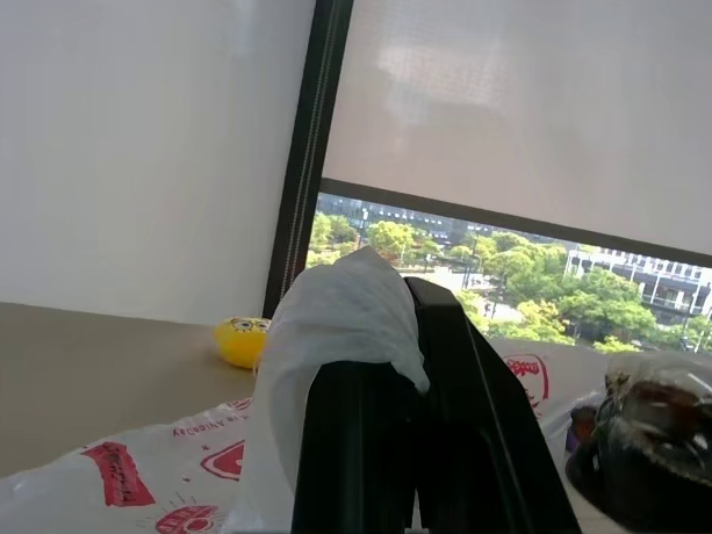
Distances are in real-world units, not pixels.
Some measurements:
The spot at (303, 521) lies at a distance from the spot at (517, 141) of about 922 mm.
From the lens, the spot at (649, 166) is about 867 mm away.
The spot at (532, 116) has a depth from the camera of 869 mm.
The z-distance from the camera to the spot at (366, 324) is 71 mm.
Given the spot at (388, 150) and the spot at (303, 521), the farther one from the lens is the spot at (388, 150).
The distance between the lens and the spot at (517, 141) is 882 mm.
